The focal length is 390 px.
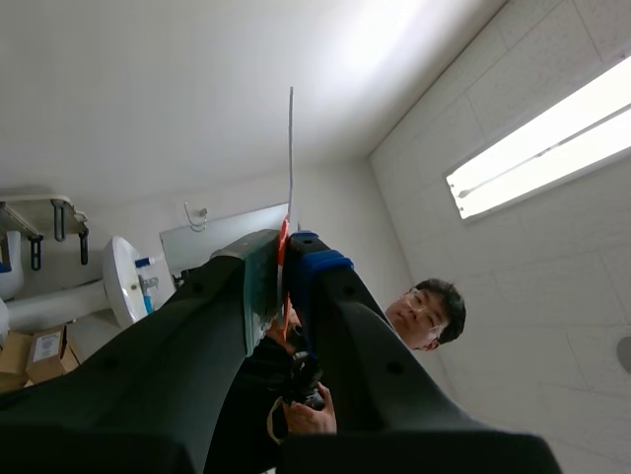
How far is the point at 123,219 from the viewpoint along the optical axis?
2423 millimetres

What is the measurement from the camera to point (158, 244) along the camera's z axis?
2.470m

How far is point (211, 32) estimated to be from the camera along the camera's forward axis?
123.8 centimetres

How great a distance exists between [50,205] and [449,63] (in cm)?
205.4

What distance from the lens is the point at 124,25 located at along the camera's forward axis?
111.4 centimetres

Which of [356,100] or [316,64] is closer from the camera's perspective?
[316,64]

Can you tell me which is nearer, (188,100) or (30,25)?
(30,25)

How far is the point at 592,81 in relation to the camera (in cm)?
131.5

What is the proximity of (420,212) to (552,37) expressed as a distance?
1234 mm

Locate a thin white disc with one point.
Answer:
(290,150)

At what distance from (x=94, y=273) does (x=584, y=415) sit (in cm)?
274.6

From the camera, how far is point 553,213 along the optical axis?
1.604 m

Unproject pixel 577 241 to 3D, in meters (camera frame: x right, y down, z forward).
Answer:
(1.038, 0.027, 1.550)

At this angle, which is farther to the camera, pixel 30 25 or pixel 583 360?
pixel 583 360

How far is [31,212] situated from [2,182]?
0.644 ft

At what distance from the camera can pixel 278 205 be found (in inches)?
106.33

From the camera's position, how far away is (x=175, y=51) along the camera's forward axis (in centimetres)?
127.7

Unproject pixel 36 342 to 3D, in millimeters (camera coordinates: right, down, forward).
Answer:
(-1387, 523, 1854)

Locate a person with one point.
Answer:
(423, 305)
